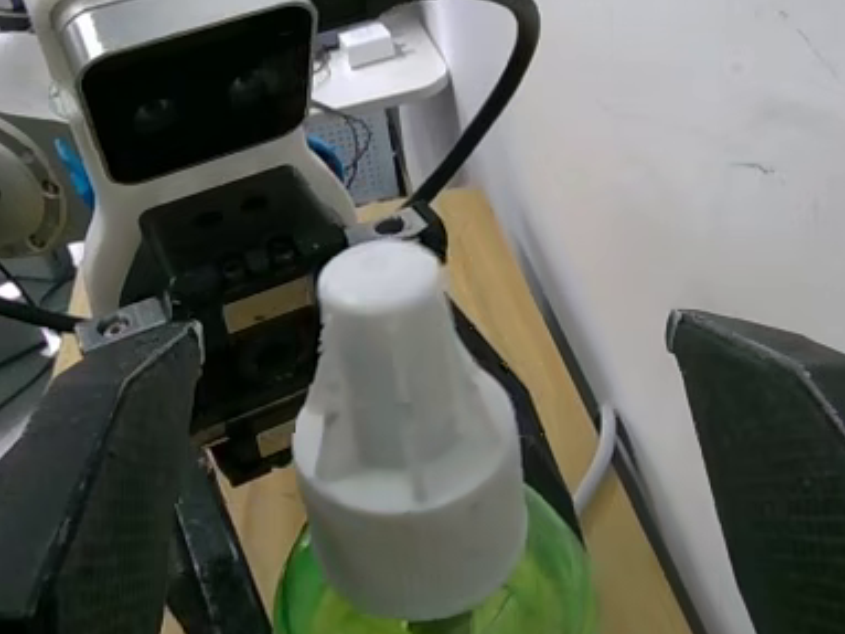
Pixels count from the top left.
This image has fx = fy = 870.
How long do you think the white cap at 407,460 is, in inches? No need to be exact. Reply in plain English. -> About 2 in, I think.
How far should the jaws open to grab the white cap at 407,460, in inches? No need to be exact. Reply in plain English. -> I'd estimate 1 in.
